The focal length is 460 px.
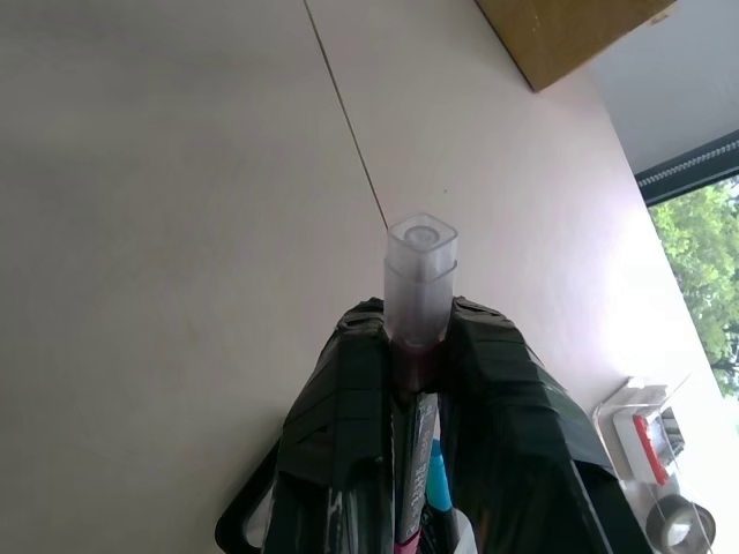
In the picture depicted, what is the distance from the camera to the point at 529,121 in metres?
0.446

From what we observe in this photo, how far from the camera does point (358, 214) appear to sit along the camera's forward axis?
0.986ft

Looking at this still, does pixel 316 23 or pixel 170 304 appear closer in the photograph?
pixel 170 304

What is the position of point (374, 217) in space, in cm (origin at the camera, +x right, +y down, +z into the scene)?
(0.8, -4.0, 30.7)

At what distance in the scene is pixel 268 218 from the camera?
0.865 feet

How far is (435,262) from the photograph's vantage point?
0.072 m

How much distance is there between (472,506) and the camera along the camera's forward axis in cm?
6.8

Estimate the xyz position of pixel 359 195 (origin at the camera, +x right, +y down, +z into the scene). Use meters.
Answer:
(-0.002, -0.055, 0.305)

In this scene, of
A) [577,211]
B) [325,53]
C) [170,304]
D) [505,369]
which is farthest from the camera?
[577,211]

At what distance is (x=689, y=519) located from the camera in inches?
13.50

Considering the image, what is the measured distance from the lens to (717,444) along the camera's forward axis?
0.453m

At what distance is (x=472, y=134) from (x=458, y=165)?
44mm

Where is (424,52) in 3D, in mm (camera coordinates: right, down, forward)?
(52, -193, 388)

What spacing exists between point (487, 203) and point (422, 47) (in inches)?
5.77

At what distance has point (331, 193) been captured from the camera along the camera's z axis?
29.3cm

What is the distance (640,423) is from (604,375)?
48 mm

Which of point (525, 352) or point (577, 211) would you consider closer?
point (525, 352)

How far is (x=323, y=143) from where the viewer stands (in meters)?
0.300

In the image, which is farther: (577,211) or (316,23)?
(577,211)

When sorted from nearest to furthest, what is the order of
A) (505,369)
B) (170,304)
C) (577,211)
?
1. (505,369)
2. (170,304)
3. (577,211)

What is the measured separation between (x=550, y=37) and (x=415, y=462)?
0.426m

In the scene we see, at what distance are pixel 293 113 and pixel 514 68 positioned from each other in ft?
0.921

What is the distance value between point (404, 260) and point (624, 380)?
415 mm
